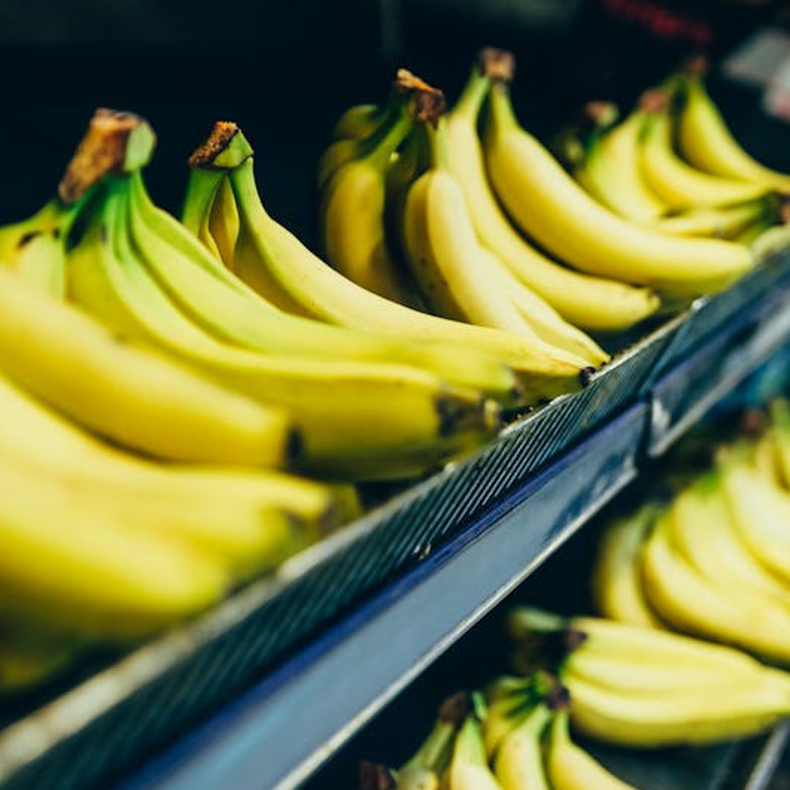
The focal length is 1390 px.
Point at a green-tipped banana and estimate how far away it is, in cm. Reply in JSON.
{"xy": [513, 246], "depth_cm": 77.4}
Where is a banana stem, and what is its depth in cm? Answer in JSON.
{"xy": [106, 151], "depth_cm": 49.6}
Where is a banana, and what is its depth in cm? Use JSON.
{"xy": [81, 455], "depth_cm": 43.7}
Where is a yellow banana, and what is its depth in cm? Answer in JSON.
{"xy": [82, 356], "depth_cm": 45.0}
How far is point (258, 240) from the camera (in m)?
0.595
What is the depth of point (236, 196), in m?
0.588
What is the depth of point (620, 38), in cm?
105.8
